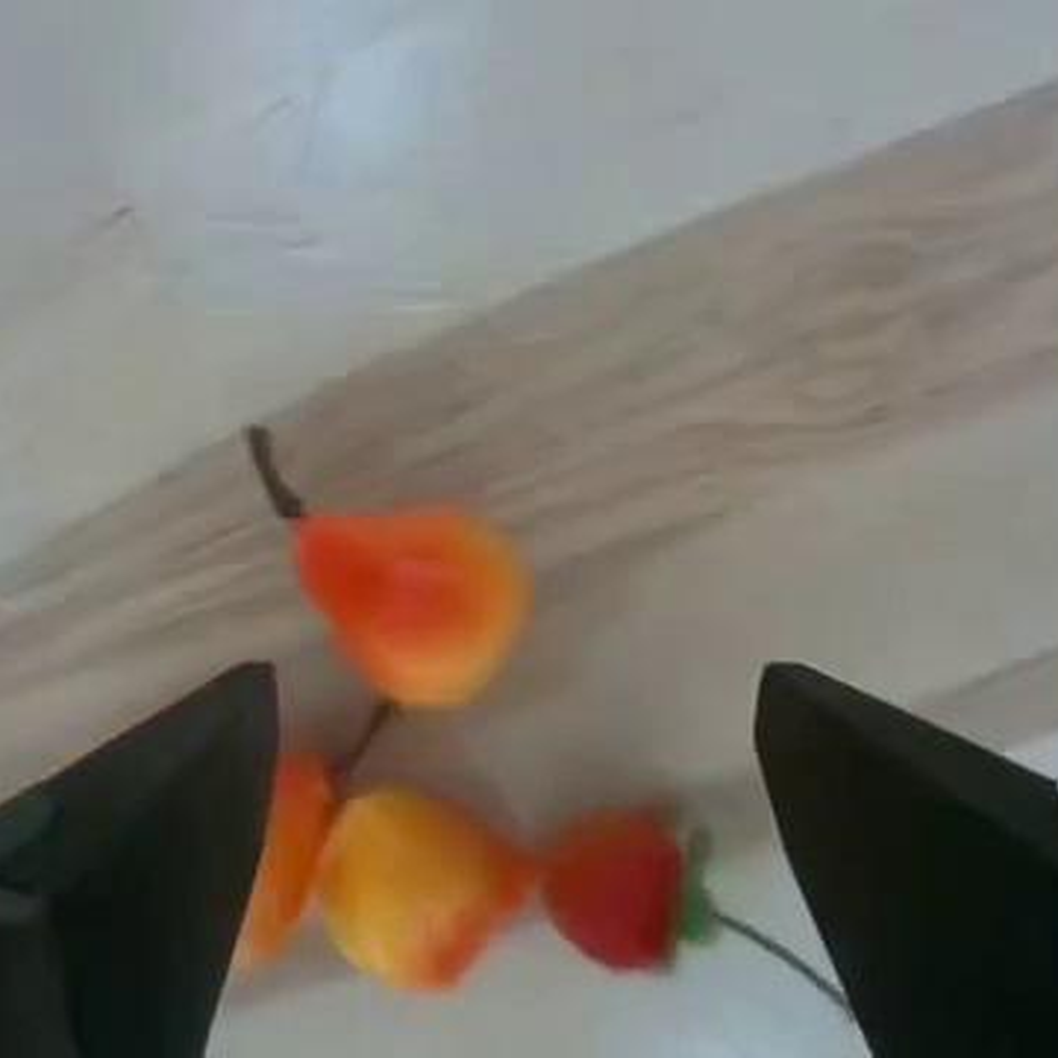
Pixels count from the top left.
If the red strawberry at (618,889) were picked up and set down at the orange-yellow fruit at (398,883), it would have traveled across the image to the left.
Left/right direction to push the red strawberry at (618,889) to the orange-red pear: left.
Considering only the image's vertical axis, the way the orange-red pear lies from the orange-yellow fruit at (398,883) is up.
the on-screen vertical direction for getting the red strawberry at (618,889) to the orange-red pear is up
